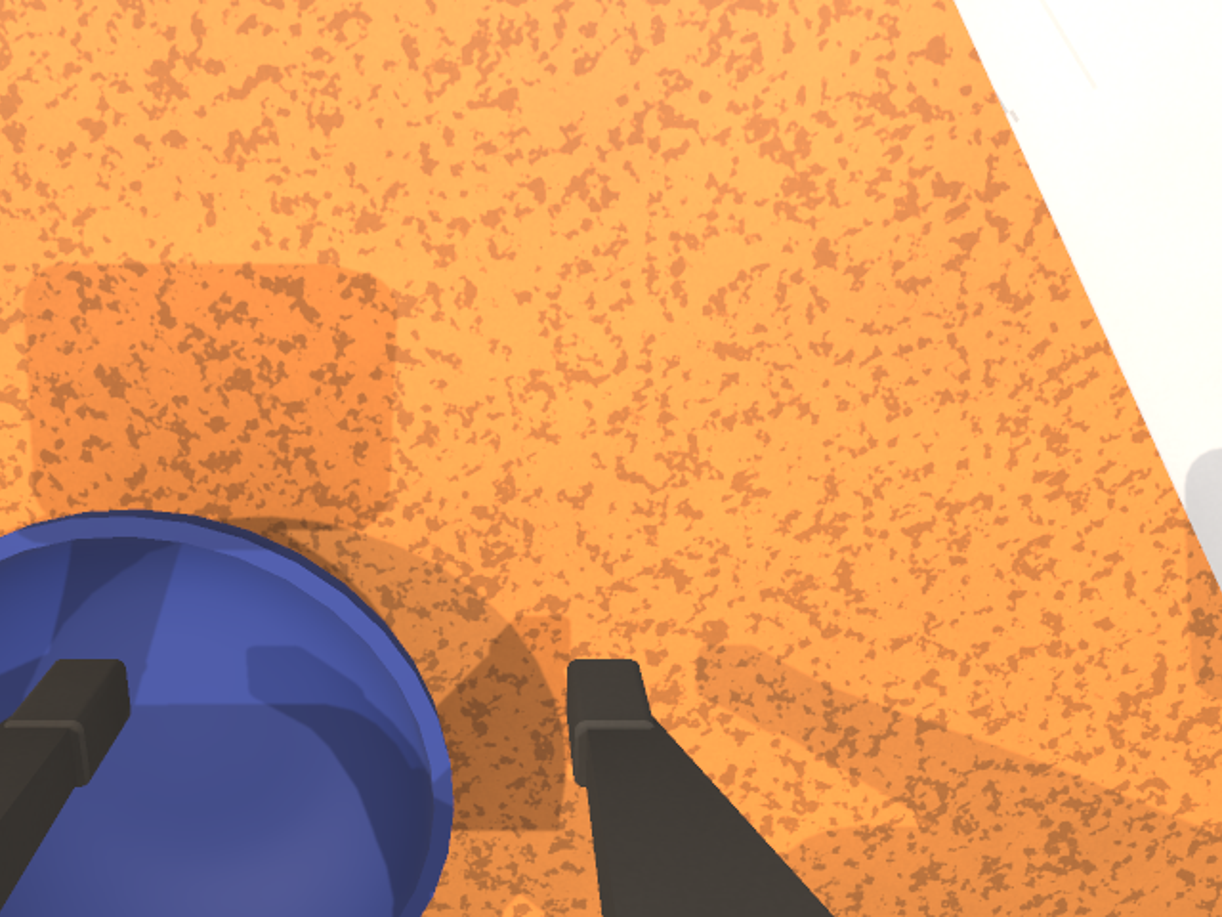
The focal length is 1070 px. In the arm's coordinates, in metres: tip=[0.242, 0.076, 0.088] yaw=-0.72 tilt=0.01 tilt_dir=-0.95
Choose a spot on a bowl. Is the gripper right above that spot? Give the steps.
Bowl: pixel (214, 740)
Going straight down, the gripper lands at: (362, 631)
Gap right in the picture ≈ -0.026 m
Gap up in the picture ≈ -0.026 m
Picture right, in the arm's axes = (cos(yaw), sin(yaw)) = (cos(-0.72), sin(-0.72)) = (0.752, -0.659)
Picture up, in the arm's axes = (-sin(yaw), cos(yaw)) = (0.659, 0.752)
Move = gap right × picture right + gap up × picture up = -0.026 × (0.752, -0.659) + (-0.026) × (0.659, 0.752) = (-0.037, -0.002) m
Target = tip + move = (0.242, 0.076) + (-0.037, -0.002) = (0.205, 0.074) m
Distance to move = √((-0.037)² + (-0.002)²) = 0.037 m
Lined up (within 0.02 m)? 0.037 ≥ 0.02, so no
